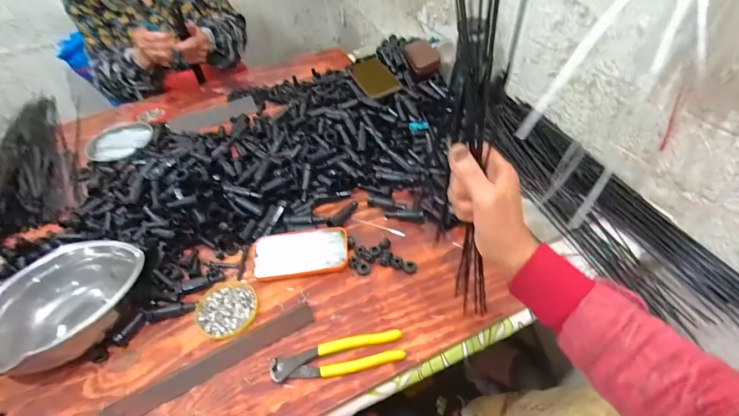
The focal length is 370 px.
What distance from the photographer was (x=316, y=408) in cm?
42.6

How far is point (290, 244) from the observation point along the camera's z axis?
0.588 metres

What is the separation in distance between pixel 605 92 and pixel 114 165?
95.1cm

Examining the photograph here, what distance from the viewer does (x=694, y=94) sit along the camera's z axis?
0.466 metres

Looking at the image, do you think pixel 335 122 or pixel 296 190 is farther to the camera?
pixel 335 122

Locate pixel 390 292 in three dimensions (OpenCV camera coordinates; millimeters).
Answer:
(32, 124, 530)

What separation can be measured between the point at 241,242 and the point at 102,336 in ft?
0.714

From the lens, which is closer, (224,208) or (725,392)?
(725,392)

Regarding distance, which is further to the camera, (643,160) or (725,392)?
(643,160)

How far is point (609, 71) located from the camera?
57.7 cm

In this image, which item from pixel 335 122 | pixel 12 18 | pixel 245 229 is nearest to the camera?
pixel 245 229

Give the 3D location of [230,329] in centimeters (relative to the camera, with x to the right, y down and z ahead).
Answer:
(-19.2, 16.9, 51.3)

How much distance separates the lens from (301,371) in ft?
1.499

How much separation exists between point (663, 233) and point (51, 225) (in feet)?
3.412

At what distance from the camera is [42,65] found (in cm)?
158.7

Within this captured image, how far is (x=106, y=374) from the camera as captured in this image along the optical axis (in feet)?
1.606

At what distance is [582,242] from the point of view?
1.835ft

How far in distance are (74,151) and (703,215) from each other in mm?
1240

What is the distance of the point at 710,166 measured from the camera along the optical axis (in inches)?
18.83

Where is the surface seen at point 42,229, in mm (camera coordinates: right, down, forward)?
(-584, 39, 684)

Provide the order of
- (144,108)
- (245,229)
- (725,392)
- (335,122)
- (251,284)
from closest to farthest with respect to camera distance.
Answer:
(725,392) < (251,284) < (245,229) < (335,122) < (144,108)

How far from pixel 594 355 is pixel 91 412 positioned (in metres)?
0.566

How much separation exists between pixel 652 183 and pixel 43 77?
84.61 inches
